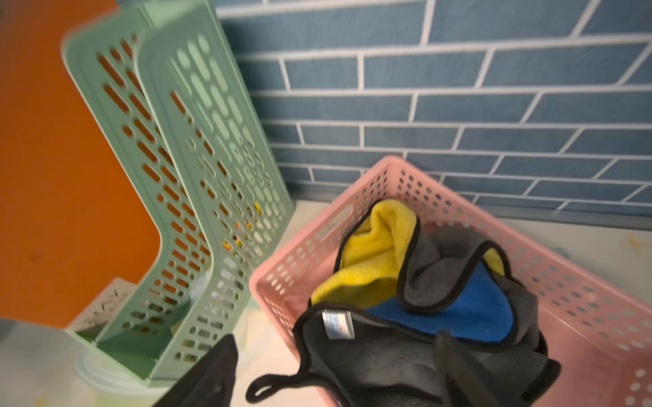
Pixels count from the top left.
Question: From the camera's view, compared with the crumpled dark grey dishcloth at 374,362, is the pink perforated plastic basket at 564,281 right or left?
Answer: right

Question: Vertically in the image, from the crumpled dark grey dishcloth at 374,362 to the pink perforated plastic basket at 564,281: up or down?
Answer: up

